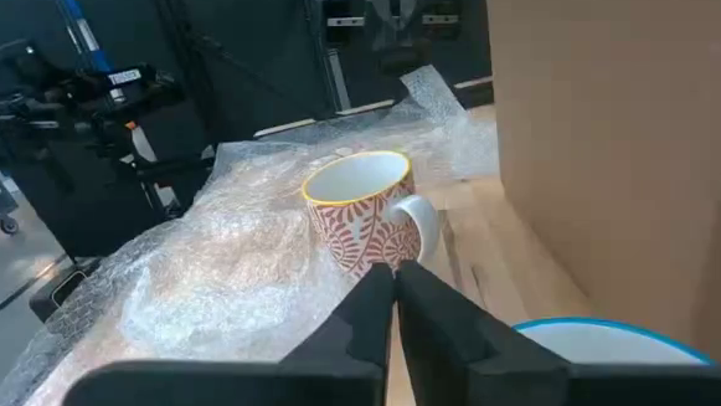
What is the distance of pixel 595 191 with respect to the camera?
0.23 m

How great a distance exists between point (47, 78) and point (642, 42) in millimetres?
836

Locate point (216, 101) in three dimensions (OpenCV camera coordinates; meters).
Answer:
(-0.276, -0.195, 0.766)

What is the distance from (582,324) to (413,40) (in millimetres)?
465

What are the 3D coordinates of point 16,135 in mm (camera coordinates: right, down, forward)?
(-584, -114, 667)

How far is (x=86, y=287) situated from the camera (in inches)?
15.47

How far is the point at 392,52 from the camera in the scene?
1.742 feet

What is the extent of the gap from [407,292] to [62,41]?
2062mm

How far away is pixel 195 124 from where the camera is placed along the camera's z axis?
80.1 centimetres

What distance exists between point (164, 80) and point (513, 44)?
2.590 feet

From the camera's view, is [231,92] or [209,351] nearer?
[209,351]

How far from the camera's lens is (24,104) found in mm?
670

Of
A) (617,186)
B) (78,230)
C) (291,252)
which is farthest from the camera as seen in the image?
(78,230)

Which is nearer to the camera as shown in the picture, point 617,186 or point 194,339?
point 617,186

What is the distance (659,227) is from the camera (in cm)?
18.1

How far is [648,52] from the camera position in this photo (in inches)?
6.47

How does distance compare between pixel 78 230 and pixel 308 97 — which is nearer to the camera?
pixel 308 97

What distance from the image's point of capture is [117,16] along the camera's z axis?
59.31 inches

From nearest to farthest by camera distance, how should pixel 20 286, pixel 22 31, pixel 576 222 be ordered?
pixel 576 222
pixel 22 31
pixel 20 286

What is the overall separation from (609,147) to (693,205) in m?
0.06

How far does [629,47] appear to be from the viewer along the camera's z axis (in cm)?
17.5

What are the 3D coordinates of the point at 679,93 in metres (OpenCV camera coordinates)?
(0.121, -0.041, 0.153)

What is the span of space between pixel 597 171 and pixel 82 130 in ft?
2.81
